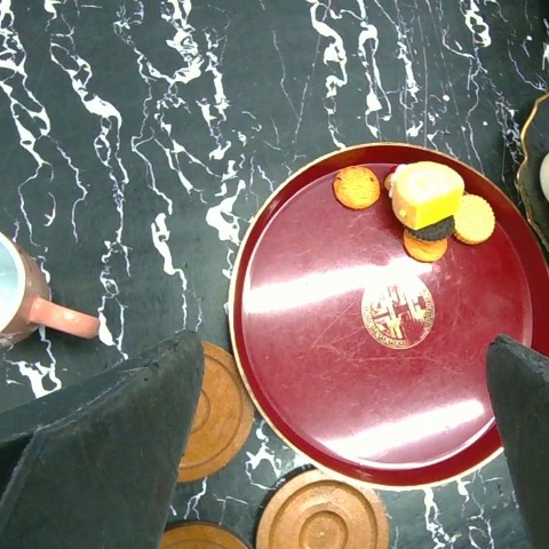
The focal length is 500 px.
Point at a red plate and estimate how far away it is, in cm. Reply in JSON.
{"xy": [367, 326], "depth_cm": 44.2}
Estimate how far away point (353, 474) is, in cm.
40.4
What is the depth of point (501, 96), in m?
0.524
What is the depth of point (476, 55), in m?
0.524
